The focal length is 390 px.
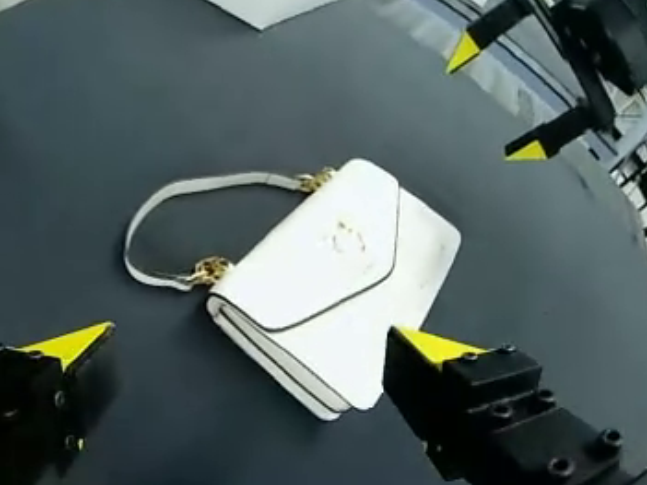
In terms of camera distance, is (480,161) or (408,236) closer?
(408,236)

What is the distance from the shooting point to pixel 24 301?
0.23 meters

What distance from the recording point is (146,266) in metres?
0.29

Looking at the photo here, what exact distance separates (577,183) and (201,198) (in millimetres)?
789

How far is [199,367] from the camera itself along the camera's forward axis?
0.880ft

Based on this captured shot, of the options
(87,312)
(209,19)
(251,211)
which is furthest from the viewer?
(209,19)

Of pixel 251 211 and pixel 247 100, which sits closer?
pixel 251 211

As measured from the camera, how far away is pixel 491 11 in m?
0.25

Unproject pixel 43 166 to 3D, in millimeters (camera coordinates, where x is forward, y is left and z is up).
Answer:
(280, 249, 63)

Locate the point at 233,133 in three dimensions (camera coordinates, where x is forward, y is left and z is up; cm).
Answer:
(39.0, 9.3, 11.4)

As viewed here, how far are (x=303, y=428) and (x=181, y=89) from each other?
366 millimetres

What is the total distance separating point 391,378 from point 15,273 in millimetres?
280

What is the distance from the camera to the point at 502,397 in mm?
77

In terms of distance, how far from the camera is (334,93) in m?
0.50

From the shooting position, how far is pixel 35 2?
367mm

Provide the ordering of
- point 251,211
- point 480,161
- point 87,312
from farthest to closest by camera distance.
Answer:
point 480,161 > point 251,211 > point 87,312

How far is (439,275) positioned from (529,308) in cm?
21.8

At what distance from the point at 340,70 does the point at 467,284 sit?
34.7 cm

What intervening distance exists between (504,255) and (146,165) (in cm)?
43.9

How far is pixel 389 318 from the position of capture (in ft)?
0.94

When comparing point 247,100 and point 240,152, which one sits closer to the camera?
point 240,152

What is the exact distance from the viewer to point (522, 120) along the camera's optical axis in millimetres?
747

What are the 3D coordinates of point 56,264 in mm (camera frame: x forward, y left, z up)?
(251, 204, -23)
